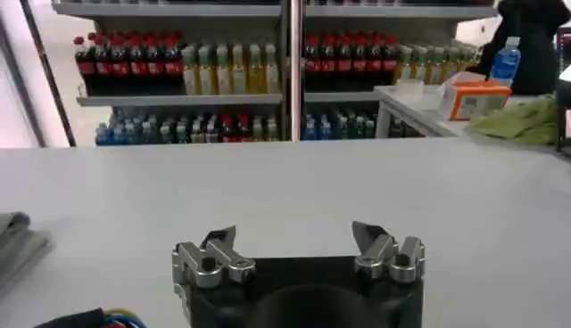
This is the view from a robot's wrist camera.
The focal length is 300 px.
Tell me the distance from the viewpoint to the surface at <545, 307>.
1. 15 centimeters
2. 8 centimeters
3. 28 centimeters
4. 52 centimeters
3
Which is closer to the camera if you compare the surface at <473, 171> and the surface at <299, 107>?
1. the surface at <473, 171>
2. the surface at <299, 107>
1
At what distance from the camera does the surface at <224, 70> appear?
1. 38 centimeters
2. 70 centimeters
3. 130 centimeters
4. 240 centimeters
3
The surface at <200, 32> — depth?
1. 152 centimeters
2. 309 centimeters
1
